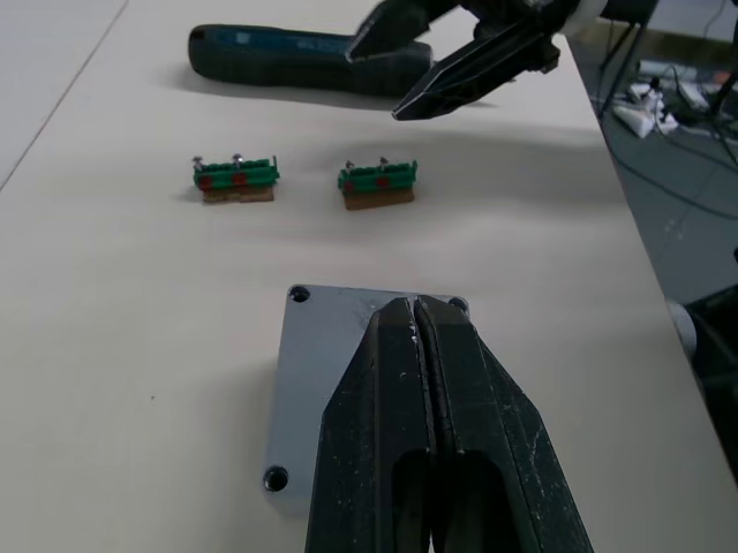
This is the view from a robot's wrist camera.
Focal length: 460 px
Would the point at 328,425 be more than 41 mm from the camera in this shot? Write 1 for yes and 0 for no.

1

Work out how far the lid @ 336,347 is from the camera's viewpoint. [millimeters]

I'd say 160 mm.

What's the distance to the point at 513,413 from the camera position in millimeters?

The depth is 63 mm.

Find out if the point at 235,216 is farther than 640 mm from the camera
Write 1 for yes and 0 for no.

0

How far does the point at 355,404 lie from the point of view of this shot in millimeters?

I'd say 65 mm.

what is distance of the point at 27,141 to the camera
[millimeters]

It's roughly 281 mm from the lens.

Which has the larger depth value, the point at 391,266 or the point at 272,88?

The farther one is the point at 272,88.

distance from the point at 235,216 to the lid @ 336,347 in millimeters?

I'd say 134 mm.

